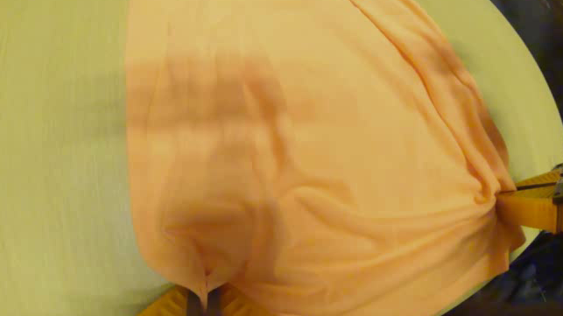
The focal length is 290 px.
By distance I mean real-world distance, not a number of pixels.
Operator: how far the spot at <239, 81> from the spot at <368, 270>
Robot: 18.8 centimetres
Operator: how far the spot at <439, 94> from the spot at <443, 127>
Robot: 4.6 centimetres
Operator: how far the spot at <402, 285> from the spot at <327, 212>
Robot: 10.8 centimetres
Operator: Which is the closer of the two, the spot at <239, 81> or the spot at <443, 127>?
Robot: The spot at <239, 81>
Operator: What's the camera depth reading for the spot at <327, 212>?
Robot: 19.1 centimetres
Operator: For this photo, is the spot at <439, 94> or the spot at <368, 270> closer to the camera?
Robot: The spot at <368, 270>
